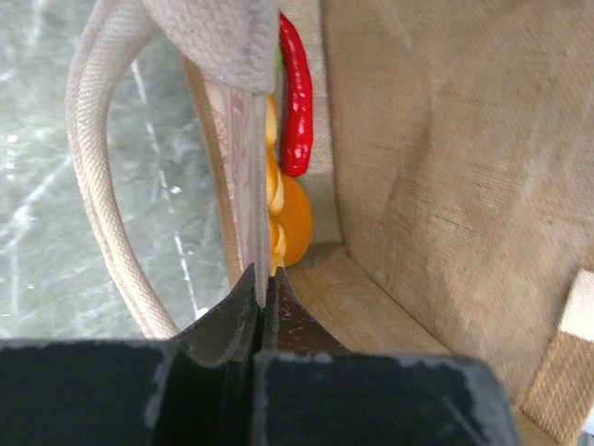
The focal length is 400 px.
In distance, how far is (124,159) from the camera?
1.091 ft

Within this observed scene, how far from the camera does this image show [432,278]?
0.28 m

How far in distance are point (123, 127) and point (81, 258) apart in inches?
4.60

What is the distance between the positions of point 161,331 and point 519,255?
20.5 centimetres

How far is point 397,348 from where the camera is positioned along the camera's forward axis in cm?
27.0

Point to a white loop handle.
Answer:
(111, 214)

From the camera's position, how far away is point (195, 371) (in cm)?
4.1

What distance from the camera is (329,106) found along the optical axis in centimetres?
34.3

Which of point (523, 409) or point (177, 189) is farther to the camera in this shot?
point (177, 189)

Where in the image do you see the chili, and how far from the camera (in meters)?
[294,103], 0.311 meters

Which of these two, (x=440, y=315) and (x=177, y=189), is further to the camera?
(x=177, y=189)

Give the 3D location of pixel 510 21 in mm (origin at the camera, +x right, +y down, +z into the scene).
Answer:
(120, -113, 227)

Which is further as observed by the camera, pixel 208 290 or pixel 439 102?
pixel 208 290

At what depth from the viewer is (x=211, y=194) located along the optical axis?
37.3cm

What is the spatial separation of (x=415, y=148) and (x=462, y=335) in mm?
131

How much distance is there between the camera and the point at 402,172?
299 mm

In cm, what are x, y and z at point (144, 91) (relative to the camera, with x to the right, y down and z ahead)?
(-12.7, -10.9, 32.8)

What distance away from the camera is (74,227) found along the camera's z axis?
0.33 metres
